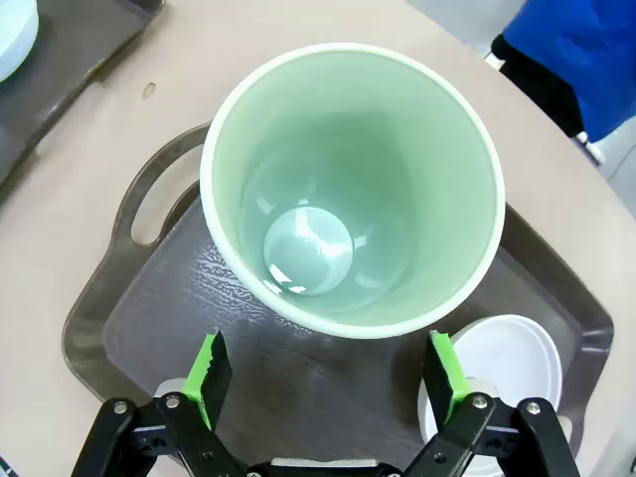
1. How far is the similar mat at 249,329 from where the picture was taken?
238 mm.
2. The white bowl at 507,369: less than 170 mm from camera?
No.
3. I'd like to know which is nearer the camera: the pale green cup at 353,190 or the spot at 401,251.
The spot at 401,251.
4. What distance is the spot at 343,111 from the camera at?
131 mm.
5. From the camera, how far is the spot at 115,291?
222 mm.
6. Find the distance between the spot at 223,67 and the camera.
269 mm.
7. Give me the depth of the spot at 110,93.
252 mm.
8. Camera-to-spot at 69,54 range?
248 mm.
